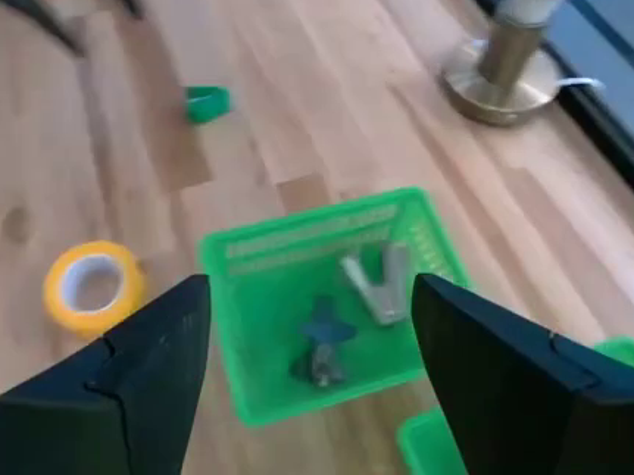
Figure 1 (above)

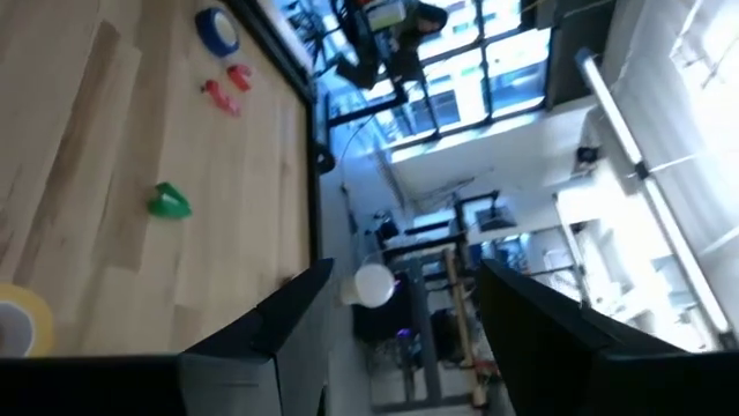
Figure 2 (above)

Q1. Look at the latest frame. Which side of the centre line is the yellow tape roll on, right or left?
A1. left

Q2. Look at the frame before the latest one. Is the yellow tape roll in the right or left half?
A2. left

